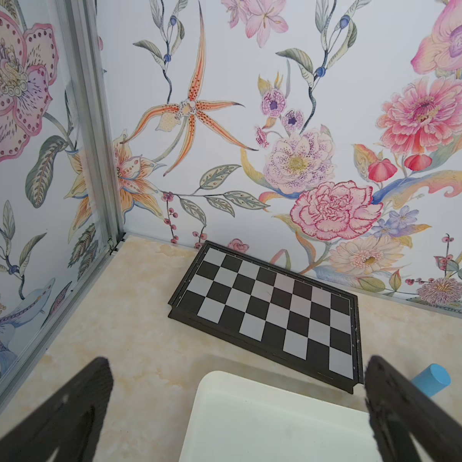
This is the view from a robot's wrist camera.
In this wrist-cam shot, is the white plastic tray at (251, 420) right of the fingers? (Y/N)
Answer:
Y
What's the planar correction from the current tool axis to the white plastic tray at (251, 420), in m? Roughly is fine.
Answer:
right by 0.02 m, then down by 0.29 m
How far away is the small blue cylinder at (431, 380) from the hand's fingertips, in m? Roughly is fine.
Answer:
0.44 m
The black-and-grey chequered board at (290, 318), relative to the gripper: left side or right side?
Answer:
right
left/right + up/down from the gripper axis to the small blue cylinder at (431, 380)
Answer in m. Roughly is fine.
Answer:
right by 0.29 m, then down by 0.28 m
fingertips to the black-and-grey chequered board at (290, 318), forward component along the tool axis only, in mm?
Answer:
260 mm
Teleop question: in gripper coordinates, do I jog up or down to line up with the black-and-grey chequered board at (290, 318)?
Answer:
down
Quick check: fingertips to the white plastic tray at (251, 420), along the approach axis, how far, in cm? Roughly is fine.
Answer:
14 cm
